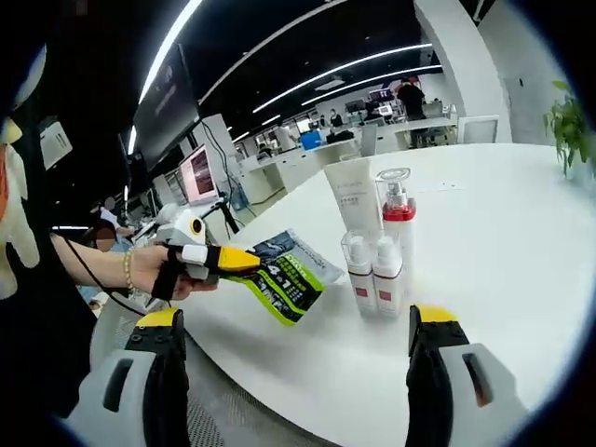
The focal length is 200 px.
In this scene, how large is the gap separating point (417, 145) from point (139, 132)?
3254mm

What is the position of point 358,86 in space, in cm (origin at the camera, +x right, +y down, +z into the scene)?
(179.4, -396.9, 444.1)

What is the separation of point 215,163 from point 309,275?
4.387 meters

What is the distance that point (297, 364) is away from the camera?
205 mm

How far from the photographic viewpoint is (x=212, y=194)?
0.751 metres

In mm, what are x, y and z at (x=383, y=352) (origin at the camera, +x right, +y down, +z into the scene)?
(101, 149, 176)

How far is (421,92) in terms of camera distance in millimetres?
2744

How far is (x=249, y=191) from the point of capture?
3808mm

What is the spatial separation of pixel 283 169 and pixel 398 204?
10.035 ft

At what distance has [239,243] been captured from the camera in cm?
64.0

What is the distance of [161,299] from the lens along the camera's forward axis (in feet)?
0.772

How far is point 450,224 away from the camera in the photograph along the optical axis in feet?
0.996

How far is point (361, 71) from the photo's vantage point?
406.0 cm

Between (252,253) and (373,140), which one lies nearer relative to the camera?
(252,253)

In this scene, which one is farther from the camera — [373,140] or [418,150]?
[373,140]

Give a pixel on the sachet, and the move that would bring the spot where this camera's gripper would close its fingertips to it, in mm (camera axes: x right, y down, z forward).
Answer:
(284,277), offset (-24, 7, 98)

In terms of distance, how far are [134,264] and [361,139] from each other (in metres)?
2.365

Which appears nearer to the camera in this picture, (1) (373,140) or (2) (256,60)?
(1) (373,140)
